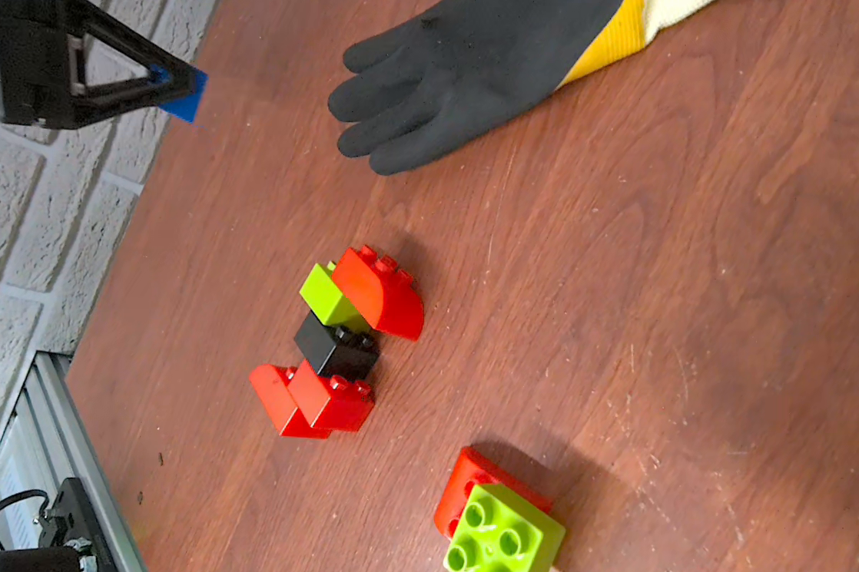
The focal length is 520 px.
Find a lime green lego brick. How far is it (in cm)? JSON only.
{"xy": [505, 543], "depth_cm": 18.0}
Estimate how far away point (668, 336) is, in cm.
19.8
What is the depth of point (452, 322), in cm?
25.8
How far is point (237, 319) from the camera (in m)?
0.369
